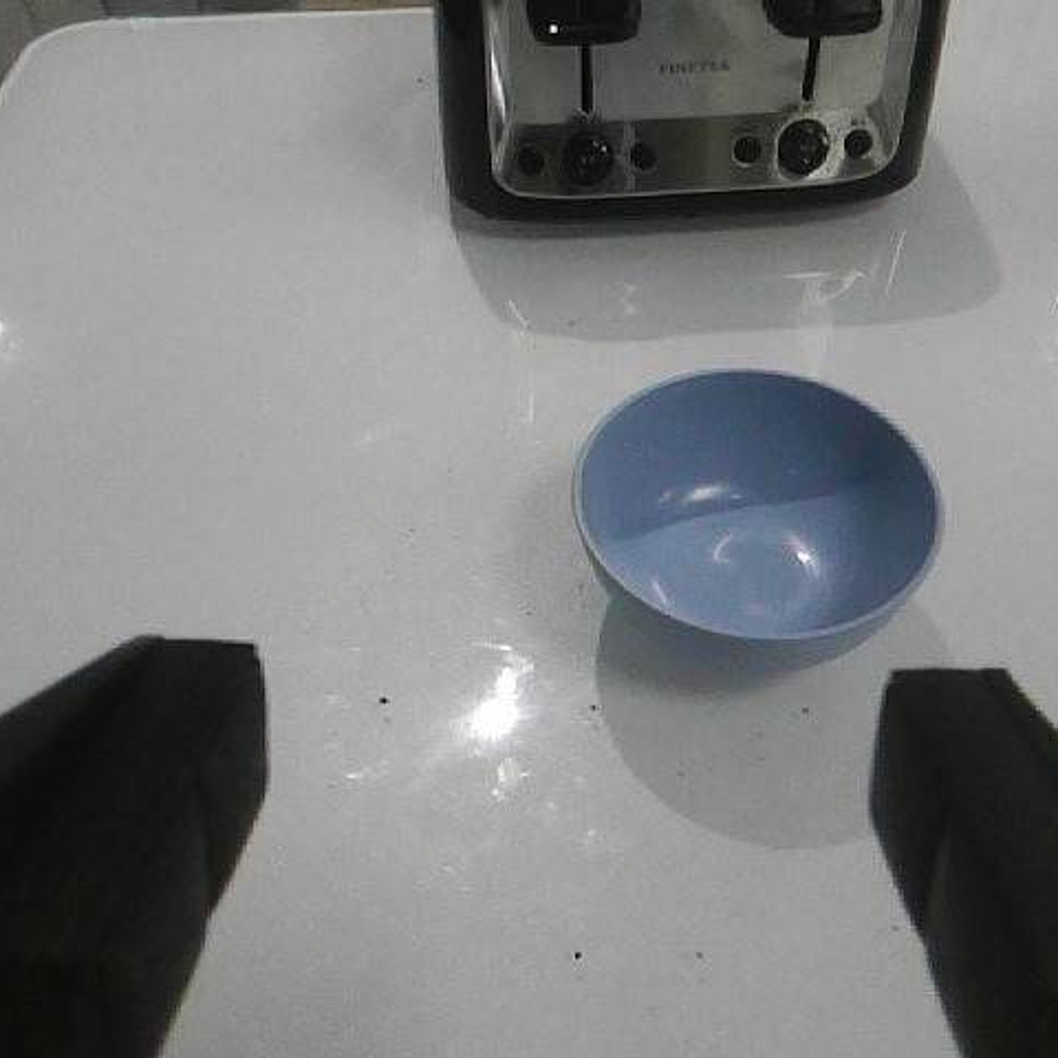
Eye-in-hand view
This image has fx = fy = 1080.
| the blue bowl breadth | 13.2 centimetres |
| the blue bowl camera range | 45.3 centimetres |
